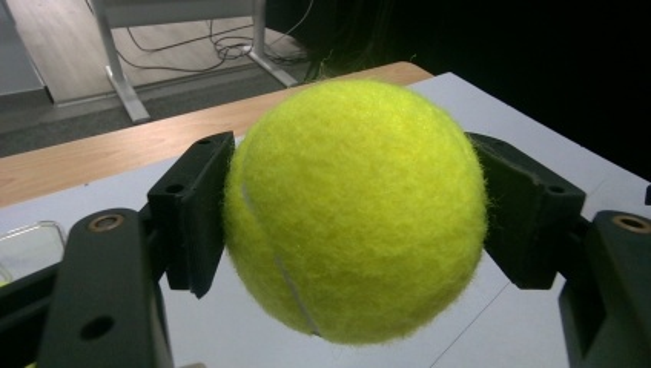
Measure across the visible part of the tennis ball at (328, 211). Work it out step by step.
Actual size ≈ 6.8 cm
Opposite edges: (224, 211), (485, 211)
Size in the image = 485 - 224 = 261 px
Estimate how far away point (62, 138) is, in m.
1.310
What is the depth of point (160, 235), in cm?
7.8
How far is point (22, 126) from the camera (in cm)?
132.0
